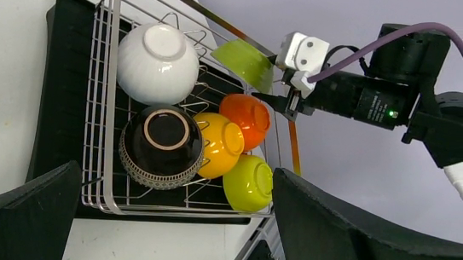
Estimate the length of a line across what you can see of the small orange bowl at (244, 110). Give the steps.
Real size ≈ 10.2 cm
Edge pixels: (233, 93), (262, 140)
Apparent size = √((262 − 233)² + (140 − 93)²) = 55 px
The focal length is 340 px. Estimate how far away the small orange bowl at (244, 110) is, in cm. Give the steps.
Distance from the camera = focal length × real size / apparent size = 340 × 10.2 / 55 = 63.1 cm
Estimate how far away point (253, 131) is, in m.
0.592
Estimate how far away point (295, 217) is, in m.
0.116
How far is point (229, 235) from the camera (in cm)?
65.8
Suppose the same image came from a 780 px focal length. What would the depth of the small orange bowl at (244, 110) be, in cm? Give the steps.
Distance from the camera = focal length × real size / apparent size = 780 × 10.2 / 55 = 144.7 cm
